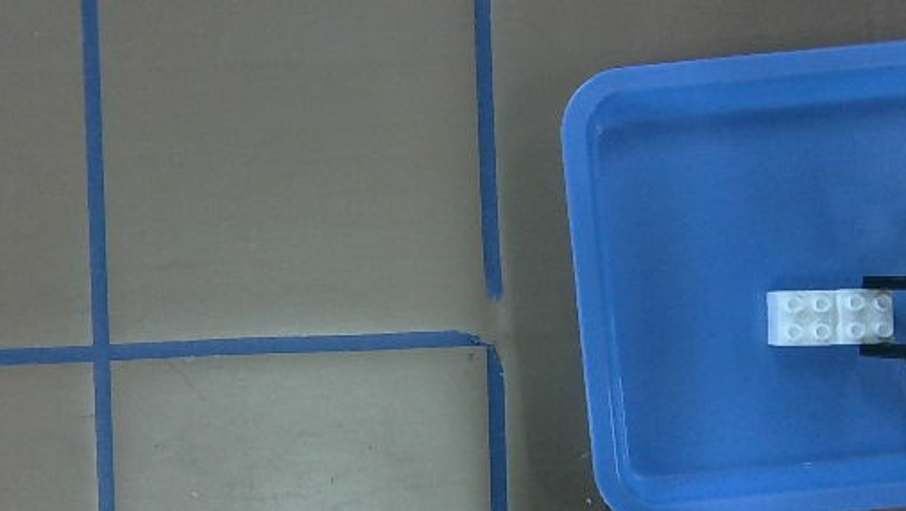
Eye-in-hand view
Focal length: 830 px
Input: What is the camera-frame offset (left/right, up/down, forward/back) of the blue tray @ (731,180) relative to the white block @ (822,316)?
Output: 4.7 cm to the left, 8.3 cm up, 2.0 cm forward.
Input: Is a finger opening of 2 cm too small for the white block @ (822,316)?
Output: Yes.
